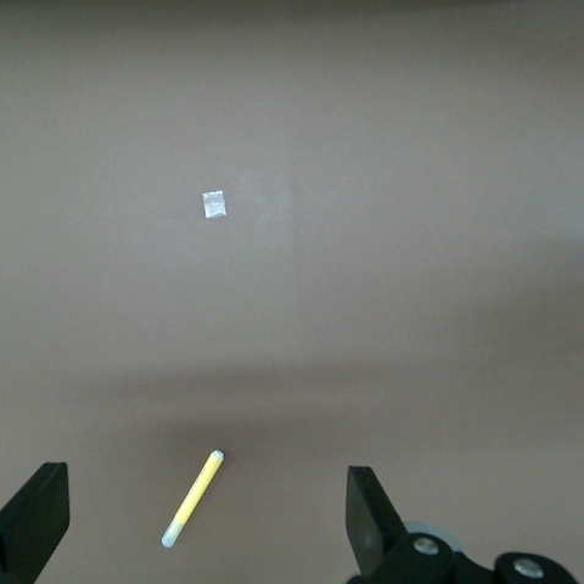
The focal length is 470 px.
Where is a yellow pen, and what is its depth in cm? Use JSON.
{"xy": [191, 499], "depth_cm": 57.2}
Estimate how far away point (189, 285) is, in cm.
56.1
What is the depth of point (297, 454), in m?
0.573
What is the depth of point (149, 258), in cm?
55.9
